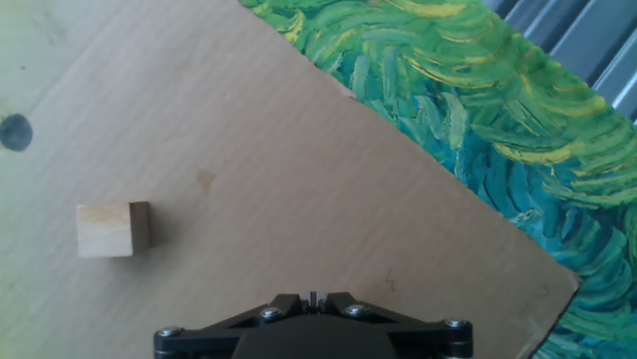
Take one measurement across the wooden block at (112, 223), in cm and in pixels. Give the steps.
Real span: about 2.9 cm
Edges: (112, 204), (112, 256)
Span in pixels = 256 - 204 = 52 px
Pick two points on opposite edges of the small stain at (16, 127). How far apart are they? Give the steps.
Real span: about 2.3 cm
Edges: (16, 114), (16, 151)
Span in pixels = 151 - 114 = 37 px
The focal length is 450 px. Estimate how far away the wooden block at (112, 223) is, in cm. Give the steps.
Depth = focal length * real span / span in pixels = 450 * 2.9 / 52 = 25.1 cm
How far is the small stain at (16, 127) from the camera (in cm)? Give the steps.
Depth = focal length * real span / span in pixels = 450 * 2.3 / 37 = 28.0 cm
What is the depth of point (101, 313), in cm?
28.5
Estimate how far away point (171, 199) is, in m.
0.29
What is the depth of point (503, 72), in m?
0.31
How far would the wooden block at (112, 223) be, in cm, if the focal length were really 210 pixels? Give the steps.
Depth = focal length * real span / span in pixels = 210 * 2.9 / 52 = 11.7 cm
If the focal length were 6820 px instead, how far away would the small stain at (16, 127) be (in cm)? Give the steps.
Depth = focal length * real span / span in pixels = 6820 * 2.3 / 37 = 423.9 cm
